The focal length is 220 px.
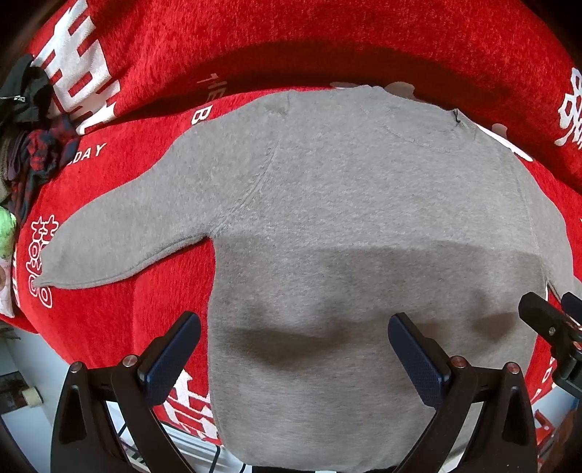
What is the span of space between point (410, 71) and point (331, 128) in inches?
5.13

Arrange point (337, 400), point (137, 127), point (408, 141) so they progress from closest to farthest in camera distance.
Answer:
point (337, 400) → point (408, 141) → point (137, 127)

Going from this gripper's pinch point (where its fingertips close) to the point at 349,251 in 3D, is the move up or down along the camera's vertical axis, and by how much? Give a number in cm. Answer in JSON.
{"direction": "up", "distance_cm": 3.1}

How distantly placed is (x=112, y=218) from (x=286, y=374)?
26.9 cm

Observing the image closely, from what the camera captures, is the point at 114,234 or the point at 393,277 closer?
the point at 393,277

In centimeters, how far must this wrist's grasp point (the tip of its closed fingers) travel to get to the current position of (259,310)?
5.6

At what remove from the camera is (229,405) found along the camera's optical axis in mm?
165

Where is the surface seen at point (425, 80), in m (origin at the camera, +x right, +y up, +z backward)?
(0.158, 0.200, -0.177)

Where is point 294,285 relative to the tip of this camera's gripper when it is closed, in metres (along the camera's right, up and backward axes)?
(0.001, 0.004, -0.048)

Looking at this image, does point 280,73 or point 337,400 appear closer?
point 337,400

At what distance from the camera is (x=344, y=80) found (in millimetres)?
221

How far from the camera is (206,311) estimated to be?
0.188 metres

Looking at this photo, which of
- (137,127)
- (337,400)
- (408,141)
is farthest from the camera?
(137,127)

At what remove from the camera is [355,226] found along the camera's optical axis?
0.604 ft

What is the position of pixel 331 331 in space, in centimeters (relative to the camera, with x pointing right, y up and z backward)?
(3.1, -6.8, -17.0)

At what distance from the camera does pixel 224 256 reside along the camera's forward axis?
0.186 m

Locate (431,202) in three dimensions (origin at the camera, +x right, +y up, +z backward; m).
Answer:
(0.134, 0.044, -0.184)

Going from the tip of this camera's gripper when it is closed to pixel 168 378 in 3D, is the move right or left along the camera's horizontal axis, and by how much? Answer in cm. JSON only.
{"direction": "left", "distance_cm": 5.1}

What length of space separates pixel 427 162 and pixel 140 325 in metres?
0.368

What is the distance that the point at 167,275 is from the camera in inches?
7.97

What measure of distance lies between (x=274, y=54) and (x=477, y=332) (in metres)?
0.362

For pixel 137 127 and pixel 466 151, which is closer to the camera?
pixel 466 151

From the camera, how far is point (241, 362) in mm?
170

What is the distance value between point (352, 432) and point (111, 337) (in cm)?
30.6

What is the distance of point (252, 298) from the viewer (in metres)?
0.179

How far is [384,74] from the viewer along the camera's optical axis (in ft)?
0.627
